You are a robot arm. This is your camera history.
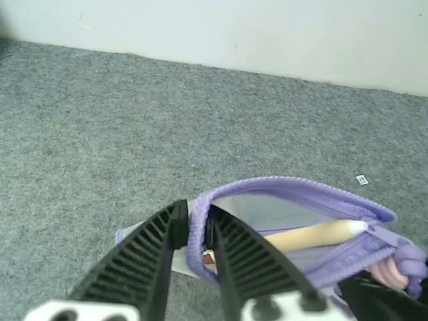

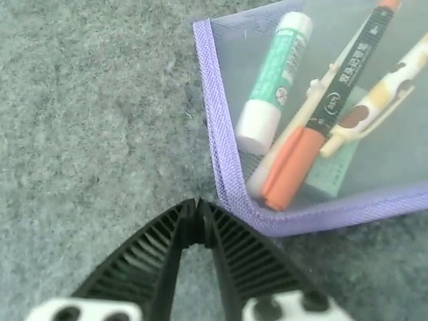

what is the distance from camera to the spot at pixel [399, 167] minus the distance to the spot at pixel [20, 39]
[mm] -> -32 millimetres
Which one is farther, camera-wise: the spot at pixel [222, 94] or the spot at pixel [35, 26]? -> the spot at pixel [35, 26]
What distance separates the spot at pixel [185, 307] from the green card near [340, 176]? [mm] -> 94 millimetres
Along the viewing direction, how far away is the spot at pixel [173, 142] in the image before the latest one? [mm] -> 336 millimetres
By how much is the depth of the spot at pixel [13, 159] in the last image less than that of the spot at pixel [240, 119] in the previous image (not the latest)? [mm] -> 204 millimetres
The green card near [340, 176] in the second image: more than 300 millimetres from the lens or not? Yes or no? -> no
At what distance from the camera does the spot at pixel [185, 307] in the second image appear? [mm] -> 137 millimetres
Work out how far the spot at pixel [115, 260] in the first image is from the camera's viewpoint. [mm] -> 95 millimetres
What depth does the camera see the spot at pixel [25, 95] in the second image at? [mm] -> 168 millimetres
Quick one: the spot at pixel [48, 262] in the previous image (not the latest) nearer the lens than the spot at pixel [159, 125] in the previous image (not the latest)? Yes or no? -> yes
